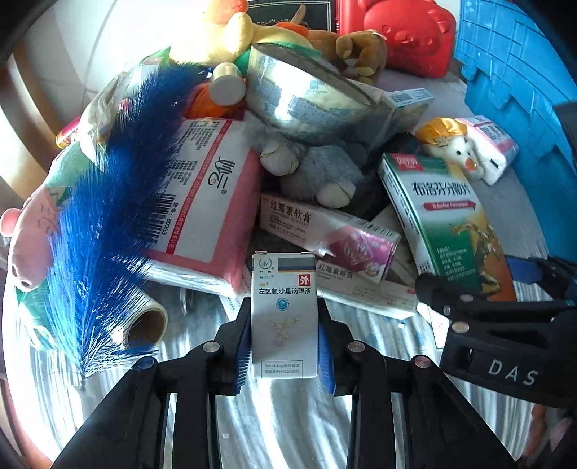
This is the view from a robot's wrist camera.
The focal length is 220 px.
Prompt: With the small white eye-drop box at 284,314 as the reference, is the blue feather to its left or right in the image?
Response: left

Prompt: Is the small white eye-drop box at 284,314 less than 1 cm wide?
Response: no

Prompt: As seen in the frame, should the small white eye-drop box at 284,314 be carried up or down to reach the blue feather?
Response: up

